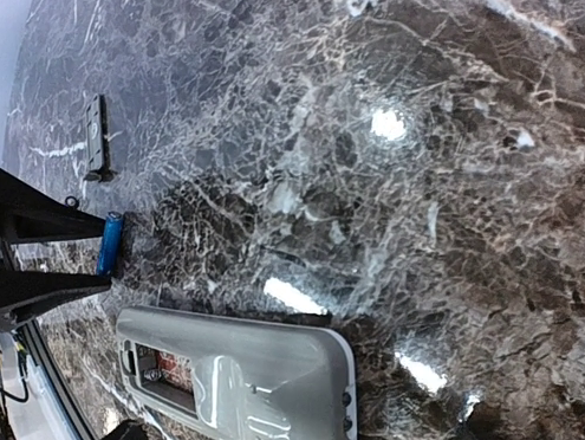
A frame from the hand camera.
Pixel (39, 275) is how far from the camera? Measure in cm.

About 17.7 cm

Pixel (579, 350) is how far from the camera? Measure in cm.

About 7.3 cm

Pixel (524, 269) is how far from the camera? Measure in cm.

About 8.4 cm

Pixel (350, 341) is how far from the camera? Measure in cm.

About 11.7 cm

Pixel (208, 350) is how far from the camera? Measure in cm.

About 13.0 cm

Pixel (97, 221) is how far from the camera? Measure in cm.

About 21.4 cm

